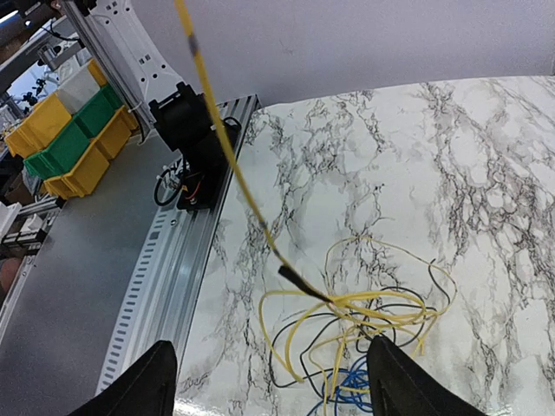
pixel (22, 131) behind pixel (290, 361) (depth) ... 20.2cm.
measured depth of pixel (375, 20) ... 46.2cm.
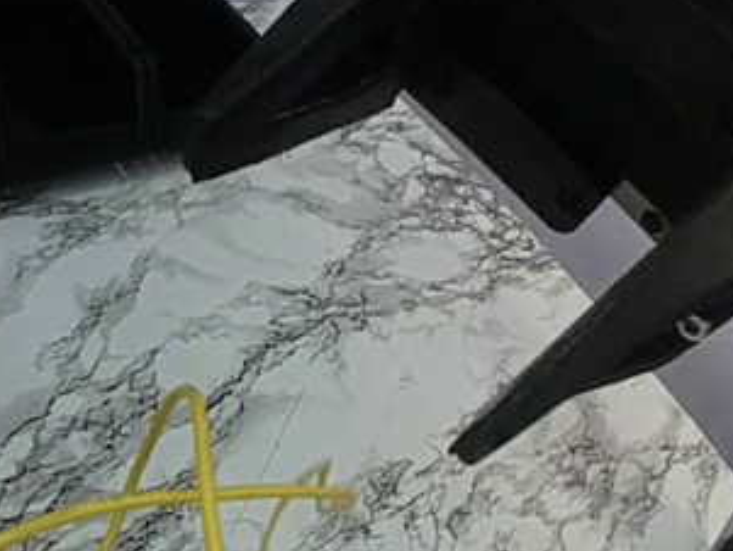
pixel (169, 266) behind pixel (627, 337) (depth) ... 42.7cm.
measured depth of pixel (105, 459) ... 43.8cm.
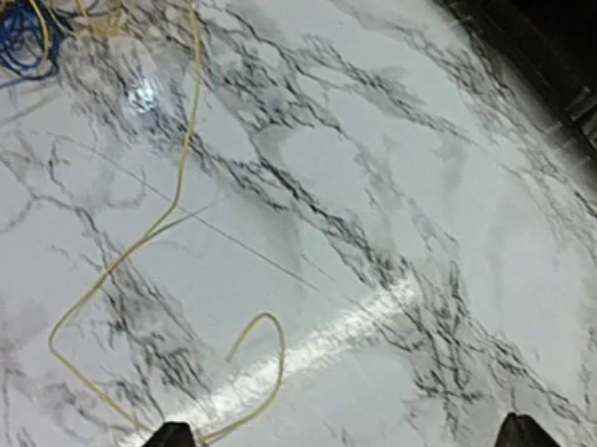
pixel (419, 132) behind pixel (243, 319) (depth) ... 5.5cm.
measured depth of pixel (596, 130) ... 30.9cm.
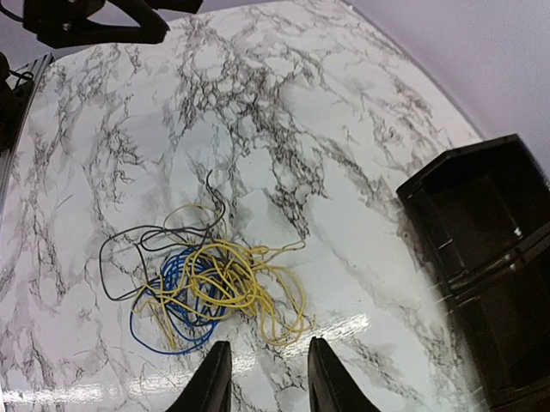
pixel (387, 81) behind pixel (487, 156) (depth) ... 14.7cm.
measured depth of pixel (326, 303) ... 25.7cm.
